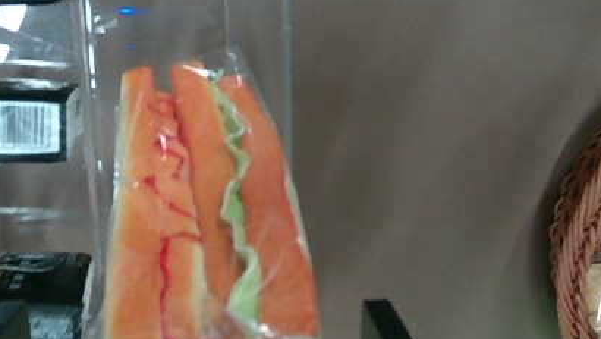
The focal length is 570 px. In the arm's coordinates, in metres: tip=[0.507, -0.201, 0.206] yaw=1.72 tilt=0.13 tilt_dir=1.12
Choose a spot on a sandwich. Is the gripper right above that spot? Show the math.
Sandwich: at (208, 244)
Spot straight below the gripper: (201, 306)
Error right in the image ≈ 0.003 m
Error up in the image ≈ 0.024 m
Image right, in the arm's axes = (cos(yaw), sin(yaw)) = (cos(1.72), sin(1.72)) = (-0.149, 0.989)
Image up, in the arm's axes = (-sin(yaw), cos(yaw)) = (-0.989, -0.149)
Move = error right × image right + error up × image up = 0.003 × (-0.149, 0.989) + 0.024 × (-0.989, -0.149) = (-0.024, -0.001) m
New position = tip + move = (0.507, -0.201) + (-0.024, -0.001) = (0.483, -0.202) m
Distance to move = √((-0.024)² + (-0.001)²) = 0.024 m
Lined up (within 0.02 m)? 0.024 ≥ 0.02, so no
